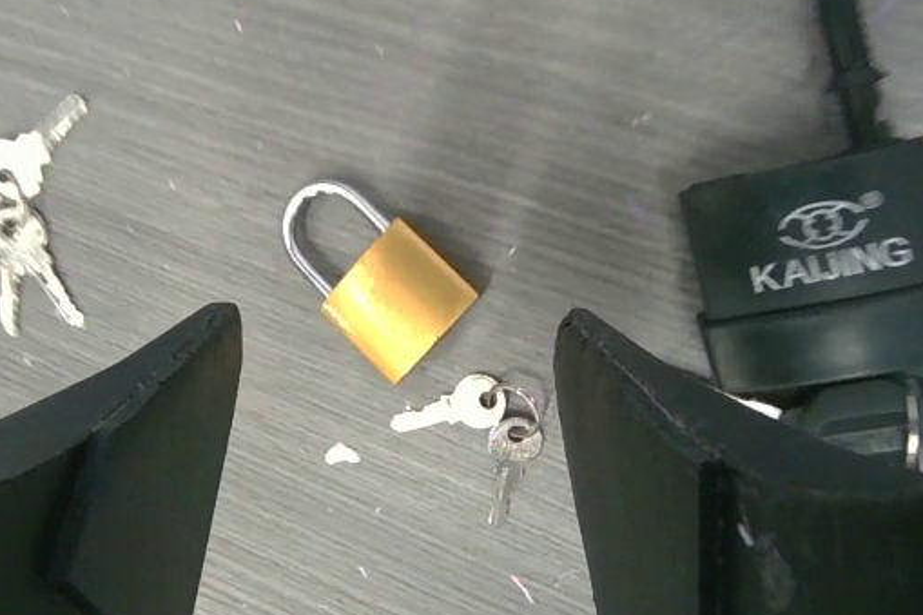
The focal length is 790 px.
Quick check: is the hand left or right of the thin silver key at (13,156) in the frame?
right
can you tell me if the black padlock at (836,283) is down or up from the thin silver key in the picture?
down
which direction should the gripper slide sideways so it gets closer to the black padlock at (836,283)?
right
